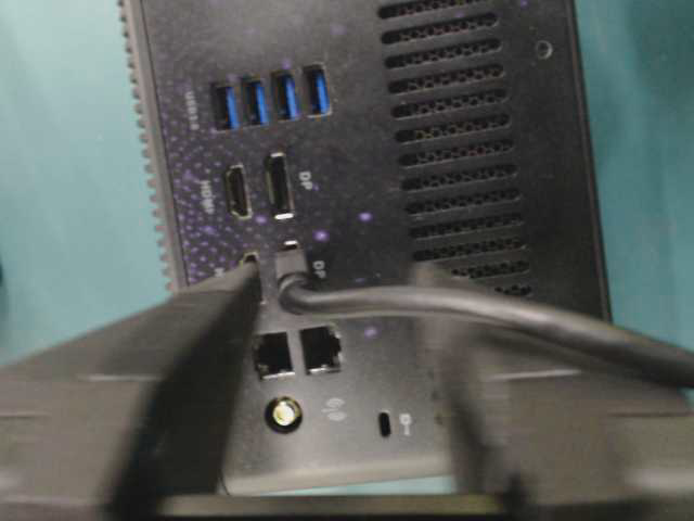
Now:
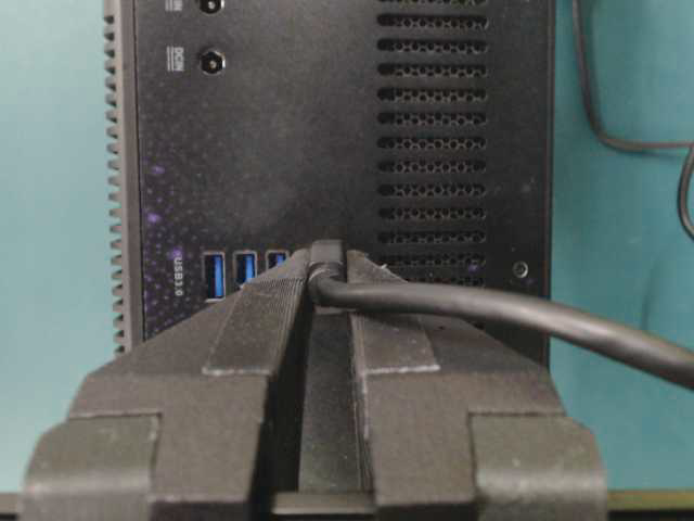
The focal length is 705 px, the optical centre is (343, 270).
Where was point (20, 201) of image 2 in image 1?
[131, 153]
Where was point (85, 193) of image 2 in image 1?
hidden
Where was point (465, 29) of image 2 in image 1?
out of view
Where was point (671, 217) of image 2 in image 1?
out of view
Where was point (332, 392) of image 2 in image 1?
[356, 208]
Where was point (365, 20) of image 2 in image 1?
out of view
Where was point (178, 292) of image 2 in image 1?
[194, 126]
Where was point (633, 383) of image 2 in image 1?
out of view
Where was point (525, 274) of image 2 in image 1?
[549, 53]
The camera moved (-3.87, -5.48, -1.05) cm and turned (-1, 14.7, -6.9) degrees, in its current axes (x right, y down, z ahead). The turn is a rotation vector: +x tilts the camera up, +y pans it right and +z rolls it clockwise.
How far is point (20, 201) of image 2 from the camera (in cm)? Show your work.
Same point in image 1: (131, 153)
Lens distortion: small
Corrected for the turn = (131, 153) rotated by (1, -14.7, 6.9) degrees = (-69, 86)
Parallax in y = 86 - 201 = -115 px
Pixels from centre = 86 - 270 = -184 px
Depth = (focal length × move down - pixels from centre × move ahead) / parallax = (705 × (-5.48) - (-184) × (-1.05)) / (-115) = (-3863.4 - 193.2) / (-115) = -4056.6 / (-115) = 35.3 cm
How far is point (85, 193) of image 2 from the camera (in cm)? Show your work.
Same point in image 1: hidden, so can't triangulate
Depth by eye ≈ 35.3 cm
